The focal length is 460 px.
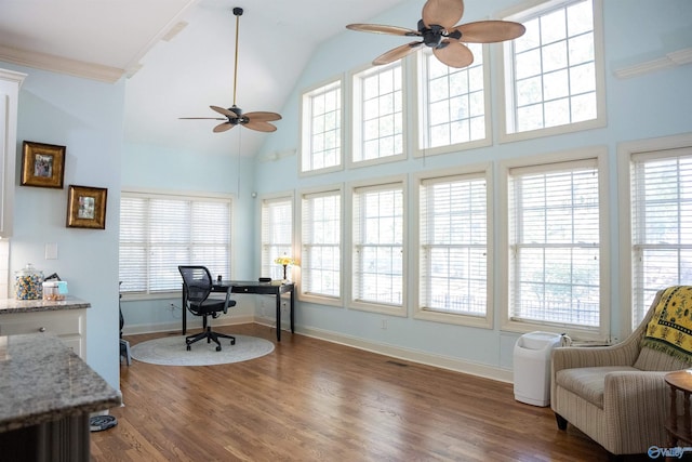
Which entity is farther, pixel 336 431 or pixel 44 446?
pixel 336 431

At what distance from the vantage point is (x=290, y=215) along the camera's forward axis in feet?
23.7

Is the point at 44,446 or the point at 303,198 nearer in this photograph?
the point at 44,446

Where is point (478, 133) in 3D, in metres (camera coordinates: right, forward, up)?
(1.39, 4.82, 1.02)

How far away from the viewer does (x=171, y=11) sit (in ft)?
8.50

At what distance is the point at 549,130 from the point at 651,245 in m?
1.29

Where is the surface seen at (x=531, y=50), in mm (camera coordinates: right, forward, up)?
(1785, 4434, 1738)

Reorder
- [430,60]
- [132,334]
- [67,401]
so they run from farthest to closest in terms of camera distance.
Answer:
[132,334], [430,60], [67,401]

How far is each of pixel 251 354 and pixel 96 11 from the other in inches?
156

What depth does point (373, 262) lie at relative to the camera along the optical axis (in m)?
5.85

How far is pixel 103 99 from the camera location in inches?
137

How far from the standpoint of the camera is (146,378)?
4.45 m

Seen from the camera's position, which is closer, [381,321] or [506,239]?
[506,239]

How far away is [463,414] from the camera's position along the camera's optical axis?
3.51 meters

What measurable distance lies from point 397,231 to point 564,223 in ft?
6.44

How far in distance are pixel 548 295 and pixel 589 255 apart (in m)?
0.51

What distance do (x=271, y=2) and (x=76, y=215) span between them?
3536mm

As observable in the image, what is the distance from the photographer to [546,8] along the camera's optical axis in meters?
4.30

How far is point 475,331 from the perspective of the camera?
462cm

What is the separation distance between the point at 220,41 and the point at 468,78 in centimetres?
323

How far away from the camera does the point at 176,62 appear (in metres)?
6.03

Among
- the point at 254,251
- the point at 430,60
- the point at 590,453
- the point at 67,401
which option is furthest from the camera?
the point at 254,251

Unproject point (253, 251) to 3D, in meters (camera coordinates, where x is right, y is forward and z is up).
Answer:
(-1.59, 7.91, -0.35)
